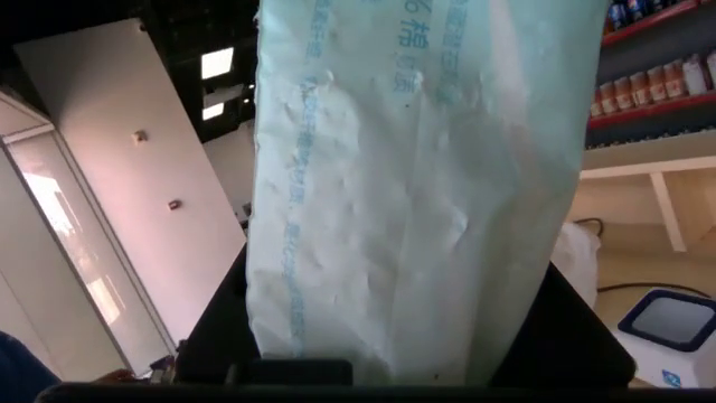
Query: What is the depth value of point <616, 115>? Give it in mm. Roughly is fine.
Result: Close to 2114 millimeters.
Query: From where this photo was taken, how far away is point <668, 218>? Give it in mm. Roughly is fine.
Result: The camera is 639 millimeters from point <668, 218>.
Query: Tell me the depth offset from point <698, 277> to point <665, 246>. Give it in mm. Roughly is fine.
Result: Depth difference is 105 millimeters.
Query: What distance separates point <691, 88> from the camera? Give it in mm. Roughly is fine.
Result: About 1787 millimeters from the camera.
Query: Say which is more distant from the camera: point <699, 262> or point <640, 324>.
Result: Point <699, 262> sits farther back.
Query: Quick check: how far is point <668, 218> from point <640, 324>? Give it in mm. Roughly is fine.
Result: Looks like 294 millimeters.
